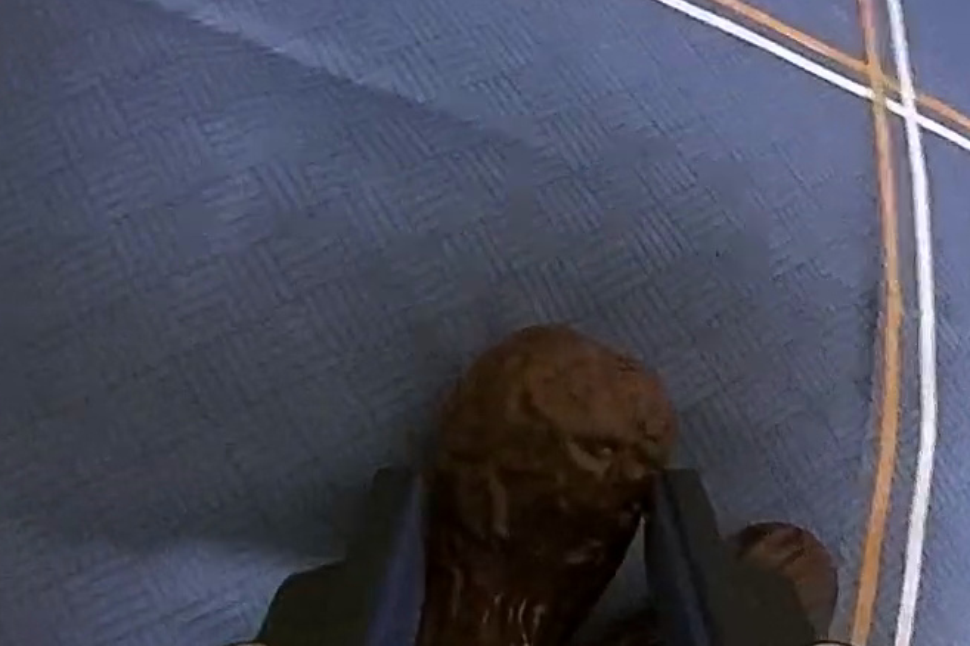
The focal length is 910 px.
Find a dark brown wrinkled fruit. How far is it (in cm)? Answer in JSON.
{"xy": [554, 440], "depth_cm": 11.5}
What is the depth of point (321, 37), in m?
0.155
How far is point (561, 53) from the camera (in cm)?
17.0
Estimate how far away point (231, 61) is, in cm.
14.8
